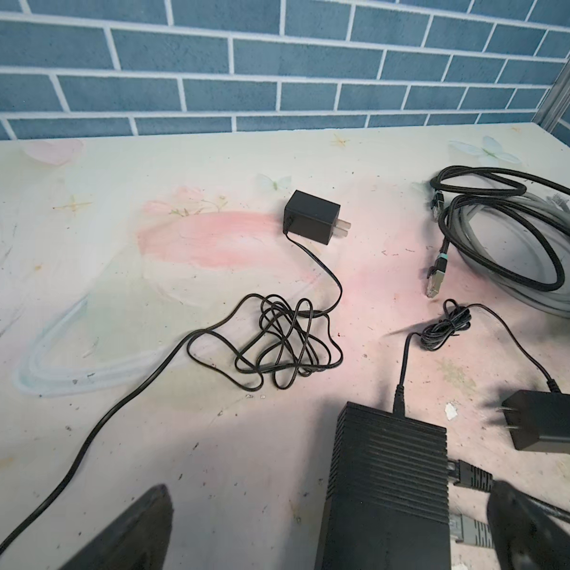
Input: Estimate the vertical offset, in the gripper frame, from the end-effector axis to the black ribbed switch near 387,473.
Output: down by 2.9 inches
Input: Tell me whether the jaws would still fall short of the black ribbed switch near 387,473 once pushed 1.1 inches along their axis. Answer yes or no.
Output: yes
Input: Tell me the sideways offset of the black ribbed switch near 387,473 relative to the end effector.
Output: right by 1.4 inches
